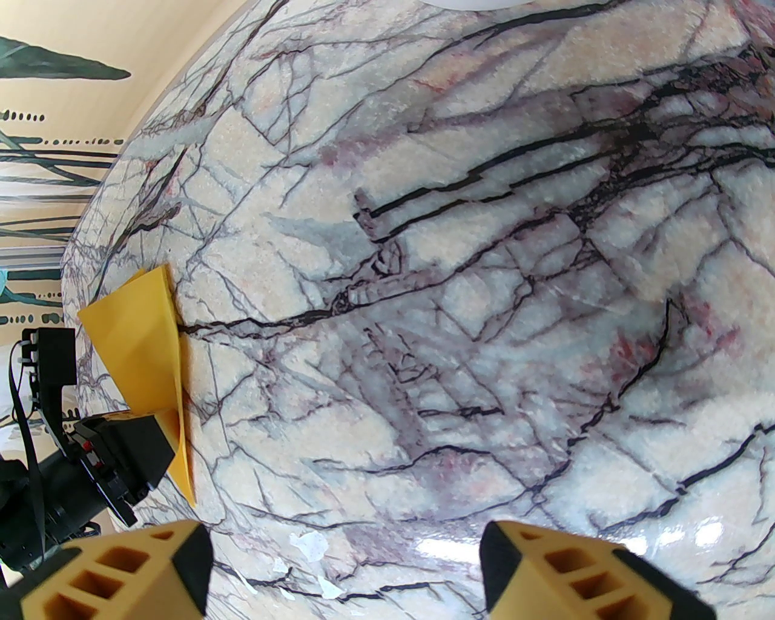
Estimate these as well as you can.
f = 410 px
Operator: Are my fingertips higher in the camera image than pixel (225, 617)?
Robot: Yes.
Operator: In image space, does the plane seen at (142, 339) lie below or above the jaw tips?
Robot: The plane seen at (142, 339) appears above the jaw tips in the photo.
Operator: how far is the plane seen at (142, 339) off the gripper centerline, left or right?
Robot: From here, 17.5 cm left.
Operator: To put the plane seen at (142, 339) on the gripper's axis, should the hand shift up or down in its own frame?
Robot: Go down.
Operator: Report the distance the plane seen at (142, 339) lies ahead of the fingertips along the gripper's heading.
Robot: 20.5 cm ahead.
